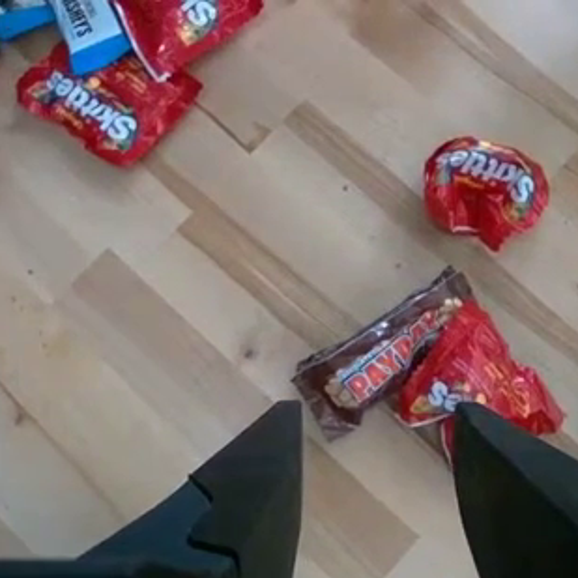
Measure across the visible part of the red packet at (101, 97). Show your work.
Physical size ≈ 5.1 cm
Opposite edges: (77, 136), (127, 57)
Size in the image = √((127 - 77)² + (136 - 57)²) = 93 px
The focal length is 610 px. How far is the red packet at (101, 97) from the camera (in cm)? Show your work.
Depth = focal length × physical size / size in the image = 610 × 5.1 / 93 = 33.5 cm
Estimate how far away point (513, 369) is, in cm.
29.4
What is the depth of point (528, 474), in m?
0.076
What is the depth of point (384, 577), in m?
0.298
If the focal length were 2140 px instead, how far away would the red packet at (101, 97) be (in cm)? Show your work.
Depth = focal length × physical size / size in the image = 2140 × 5.1 / 93 = 117.4 cm
